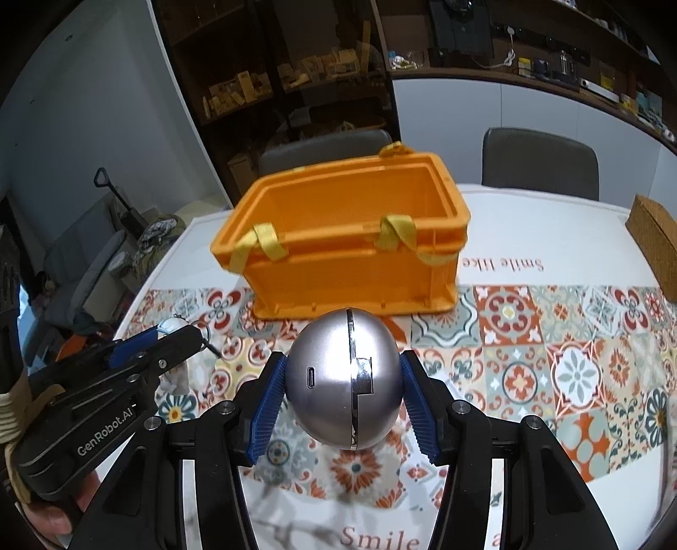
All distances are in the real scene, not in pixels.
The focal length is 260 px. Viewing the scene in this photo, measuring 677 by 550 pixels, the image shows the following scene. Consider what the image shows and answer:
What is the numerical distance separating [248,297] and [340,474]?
31.6cm

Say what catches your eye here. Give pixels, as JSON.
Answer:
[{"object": "woven box", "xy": [656, 246]}]

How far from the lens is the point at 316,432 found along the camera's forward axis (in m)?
0.101

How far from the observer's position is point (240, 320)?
39.9 centimetres

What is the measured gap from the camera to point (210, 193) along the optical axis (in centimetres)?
152.0

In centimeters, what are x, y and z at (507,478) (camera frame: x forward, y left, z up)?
(5.6, -5.4, -6.1)

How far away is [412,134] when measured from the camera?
78.4 cm

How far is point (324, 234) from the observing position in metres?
0.249

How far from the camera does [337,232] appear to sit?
246 mm

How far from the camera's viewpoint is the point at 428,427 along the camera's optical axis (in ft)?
0.245

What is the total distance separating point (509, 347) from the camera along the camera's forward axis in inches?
10.80

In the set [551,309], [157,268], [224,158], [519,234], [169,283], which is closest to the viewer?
[551,309]

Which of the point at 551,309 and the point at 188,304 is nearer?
the point at 551,309

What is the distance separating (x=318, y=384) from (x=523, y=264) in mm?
401

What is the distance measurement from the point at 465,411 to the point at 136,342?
0.611 feet

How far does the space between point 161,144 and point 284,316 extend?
1.707m

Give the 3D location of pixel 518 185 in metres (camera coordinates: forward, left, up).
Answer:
(0.483, -0.420, 0.254)

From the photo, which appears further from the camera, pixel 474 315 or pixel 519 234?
pixel 519 234
